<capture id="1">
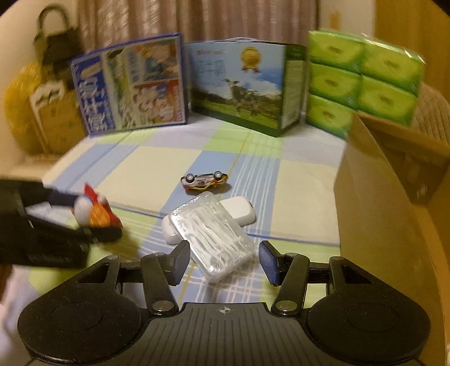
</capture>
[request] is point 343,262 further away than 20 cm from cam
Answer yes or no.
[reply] No.
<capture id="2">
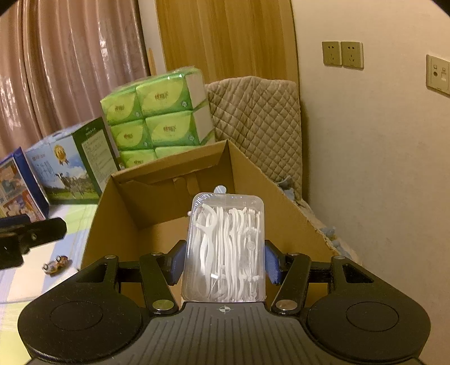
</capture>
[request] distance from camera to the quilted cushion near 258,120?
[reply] 67.3 cm.
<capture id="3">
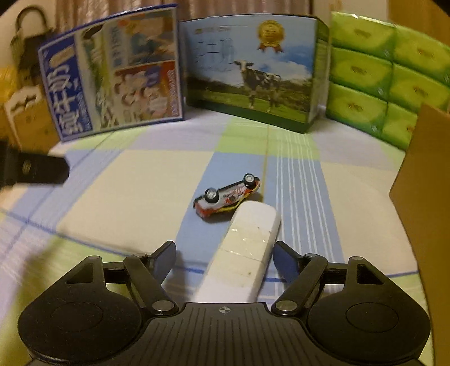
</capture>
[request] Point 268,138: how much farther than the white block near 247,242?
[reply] 17.6 cm.
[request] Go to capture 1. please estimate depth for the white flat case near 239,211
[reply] 25.1 cm.
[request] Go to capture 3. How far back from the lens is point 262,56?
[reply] 28.2 cm.
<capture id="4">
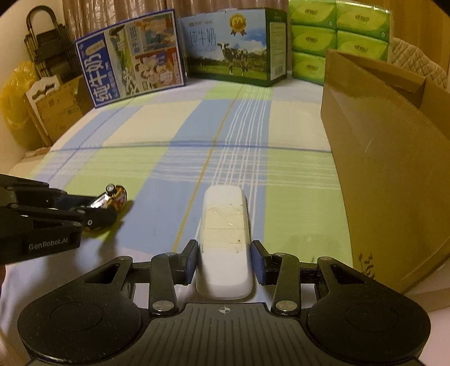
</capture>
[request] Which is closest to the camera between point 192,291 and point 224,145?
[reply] Point 192,291.
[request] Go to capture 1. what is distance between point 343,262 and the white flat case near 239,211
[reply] 17.5 cm.
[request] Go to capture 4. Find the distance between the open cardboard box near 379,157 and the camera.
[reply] 11.3 cm.
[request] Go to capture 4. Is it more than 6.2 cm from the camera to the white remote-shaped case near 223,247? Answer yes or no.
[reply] Yes.
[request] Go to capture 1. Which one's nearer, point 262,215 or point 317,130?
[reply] Point 262,215.
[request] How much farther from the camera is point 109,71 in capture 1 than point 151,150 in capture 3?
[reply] 7.5 cm.
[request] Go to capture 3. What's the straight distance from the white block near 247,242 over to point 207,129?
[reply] 25.1 cm.
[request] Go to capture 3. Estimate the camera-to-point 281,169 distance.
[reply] 24.7 cm.
